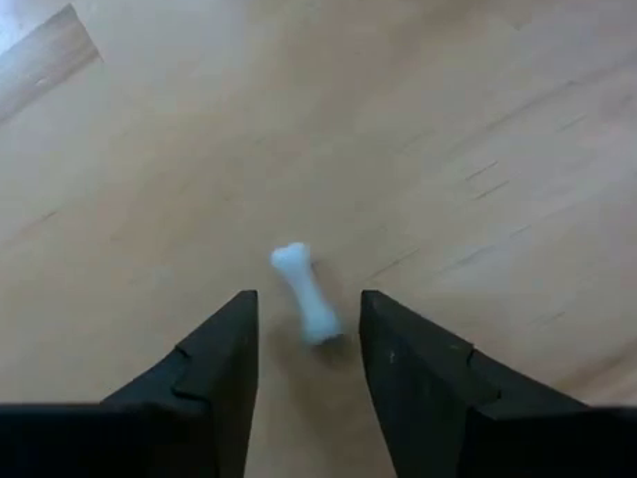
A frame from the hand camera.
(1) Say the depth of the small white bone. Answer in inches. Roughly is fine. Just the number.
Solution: 4
